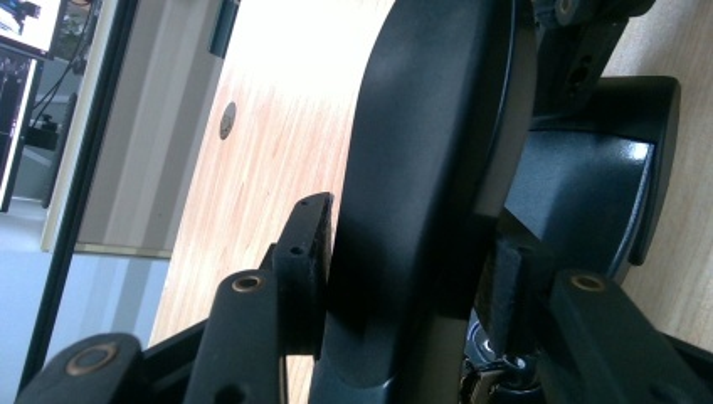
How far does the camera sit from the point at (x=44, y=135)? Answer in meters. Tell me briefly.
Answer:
I'd estimate 1.53 m.
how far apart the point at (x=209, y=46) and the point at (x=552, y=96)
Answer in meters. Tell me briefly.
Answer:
They're about 1.53 m apart.
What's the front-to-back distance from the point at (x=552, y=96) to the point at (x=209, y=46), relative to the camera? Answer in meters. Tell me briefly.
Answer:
Just about 1.28 m.
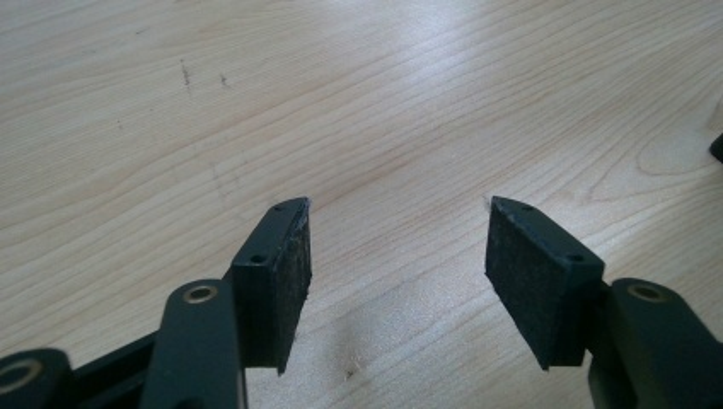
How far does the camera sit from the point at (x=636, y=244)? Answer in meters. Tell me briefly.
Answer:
I'd estimate 0.14 m.
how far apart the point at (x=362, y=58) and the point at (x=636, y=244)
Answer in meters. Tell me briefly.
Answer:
They're about 0.17 m apart.
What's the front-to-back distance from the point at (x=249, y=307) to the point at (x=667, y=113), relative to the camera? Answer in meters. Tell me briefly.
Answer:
Just about 0.10 m.
